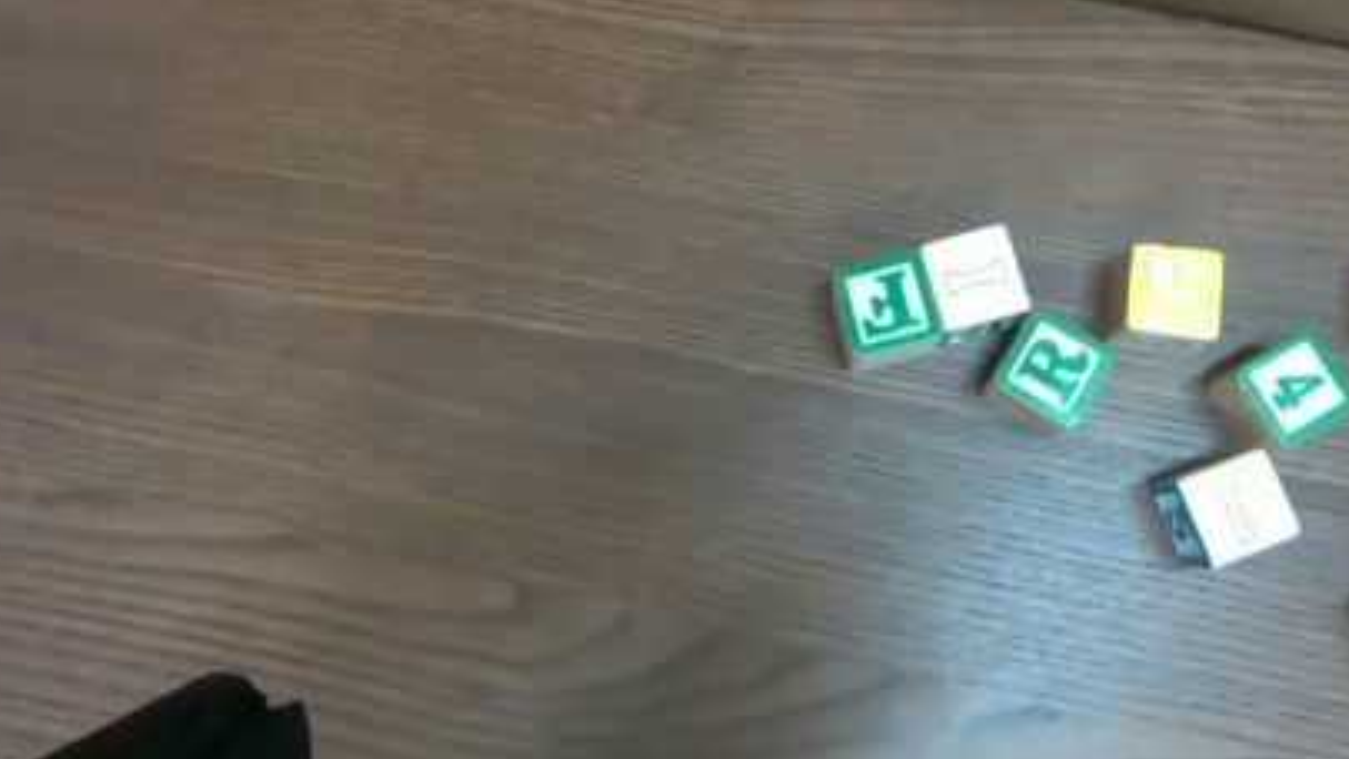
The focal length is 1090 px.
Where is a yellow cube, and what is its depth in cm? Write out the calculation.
Pixel: (1167, 277)
Opposite edges: (1110, 290), (1220, 294)
Size in the image = √((1220 - 1110)² + (294 - 290)²) = 110 px
Physical size ≈ 3.5 cm
Distance = focal length · physical size / size in the image = 1090 · 3.5 / 110 = 34.7 cm
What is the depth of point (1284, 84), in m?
0.403
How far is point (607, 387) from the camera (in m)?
0.383
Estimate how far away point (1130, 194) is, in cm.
39.5
